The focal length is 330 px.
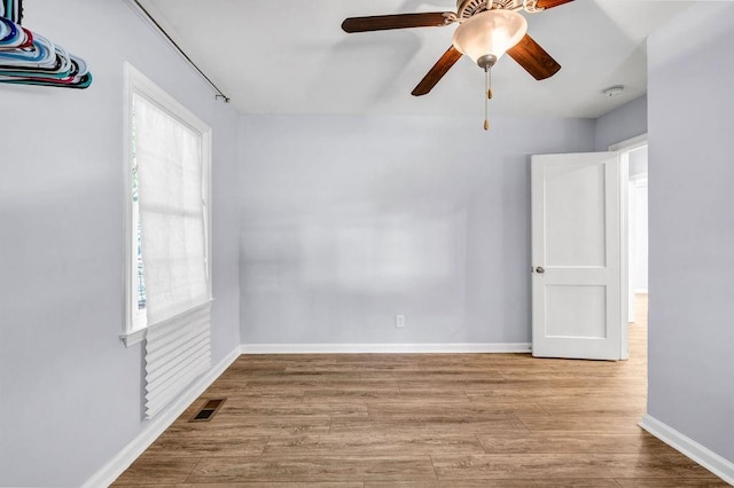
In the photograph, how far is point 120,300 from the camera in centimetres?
176

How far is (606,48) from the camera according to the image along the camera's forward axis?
7.63 feet

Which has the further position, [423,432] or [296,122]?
[296,122]

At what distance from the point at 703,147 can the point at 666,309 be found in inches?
37.4

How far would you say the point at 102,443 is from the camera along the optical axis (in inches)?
64.6

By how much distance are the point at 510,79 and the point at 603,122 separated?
1510 millimetres

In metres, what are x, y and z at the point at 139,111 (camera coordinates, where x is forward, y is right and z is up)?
(1.96, -1.35, 0.78)

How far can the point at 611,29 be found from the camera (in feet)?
6.95

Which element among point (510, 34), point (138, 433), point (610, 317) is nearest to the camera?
point (510, 34)

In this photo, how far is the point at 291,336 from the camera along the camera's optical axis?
11.7ft

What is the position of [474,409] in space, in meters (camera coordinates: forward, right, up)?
(2.38, 0.77, -1.19)

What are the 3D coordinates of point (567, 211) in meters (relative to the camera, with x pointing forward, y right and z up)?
(3.38, 2.04, 0.33)

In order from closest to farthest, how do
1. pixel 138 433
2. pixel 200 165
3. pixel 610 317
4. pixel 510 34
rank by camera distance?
pixel 510 34
pixel 138 433
pixel 200 165
pixel 610 317

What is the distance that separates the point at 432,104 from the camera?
328 centimetres

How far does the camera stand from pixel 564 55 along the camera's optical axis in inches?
94.9

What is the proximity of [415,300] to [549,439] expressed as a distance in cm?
177

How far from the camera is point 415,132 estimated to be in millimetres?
3578

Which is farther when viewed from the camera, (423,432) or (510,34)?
(423,432)

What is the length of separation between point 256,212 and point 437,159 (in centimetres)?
204

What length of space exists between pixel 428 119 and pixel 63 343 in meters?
3.41

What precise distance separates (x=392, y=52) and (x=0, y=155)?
7.14ft

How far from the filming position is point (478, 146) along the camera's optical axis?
3598 mm

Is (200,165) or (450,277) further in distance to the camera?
(450,277)
